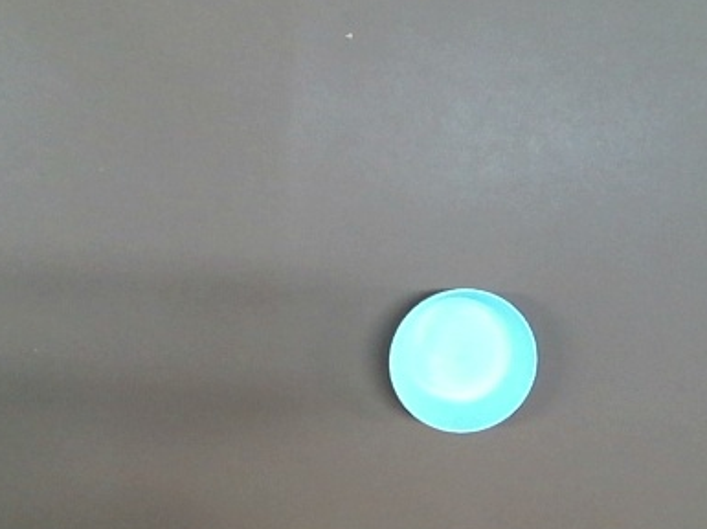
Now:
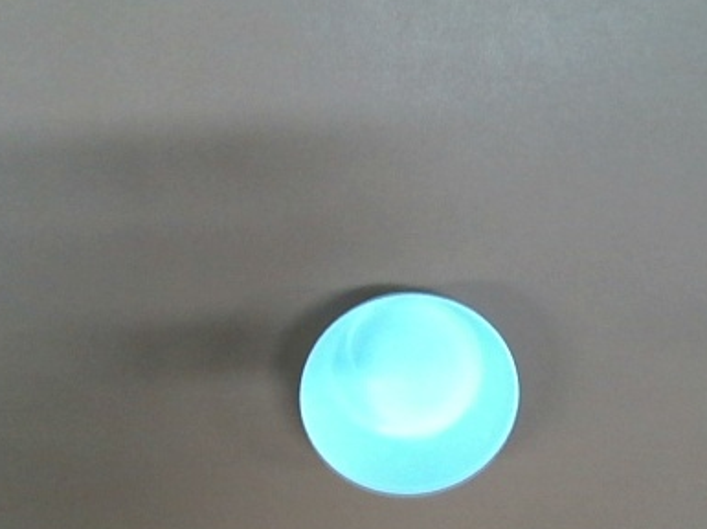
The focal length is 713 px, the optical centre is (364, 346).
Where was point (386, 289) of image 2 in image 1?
[449, 288]
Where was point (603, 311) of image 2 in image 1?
[595, 322]
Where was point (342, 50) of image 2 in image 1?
[437, 134]
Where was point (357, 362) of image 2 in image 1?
[423, 342]
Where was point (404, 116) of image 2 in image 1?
[472, 179]
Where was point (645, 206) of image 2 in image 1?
[626, 252]
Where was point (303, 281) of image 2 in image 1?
[393, 283]
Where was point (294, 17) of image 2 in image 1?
[409, 111]
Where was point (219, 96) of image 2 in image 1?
[355, 155]
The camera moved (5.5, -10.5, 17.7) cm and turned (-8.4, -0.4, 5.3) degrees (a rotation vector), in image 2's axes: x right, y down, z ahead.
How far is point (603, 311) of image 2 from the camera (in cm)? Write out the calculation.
In image 1: (595, 322)
Lens distortion: small
With the camera's turn undone = (595, 322) rotated by (8.4, 0.4, -5.3) degrees = (597, 194)
Parallax in y = 194 - 311 = -117 px
Pixels from centre = 194 - 346 = -152 px
Depth = (focal length × move down - pixels from centre × move ahead) / parallax = (713 × (-10.5) - (-152) × 17.7) / (-117) = (-7486.5 - (-2690.4)) / (-117) = -4796.1 / (-117) = 41.0 cm
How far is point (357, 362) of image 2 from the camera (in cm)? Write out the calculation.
In image 1: (423, 342)
Lens distortion: small
With the camera's turn undone = (423, 342) rotated by (8.4, 0.4, -5.3) degrees = (423, 231)
Parallax in y = 231 - 362 = -131 px
Pixels from centre = 231 - 346 = -115 px
Depth = (focal length × move down - pixels from centre × move ahead) / parallax = (713 × (-10.5) - (-115) × 17.7) / (-131) = (-7486.5 - (-2035.5)) / (-131) = -5451 / (-131) = 41.6 cm
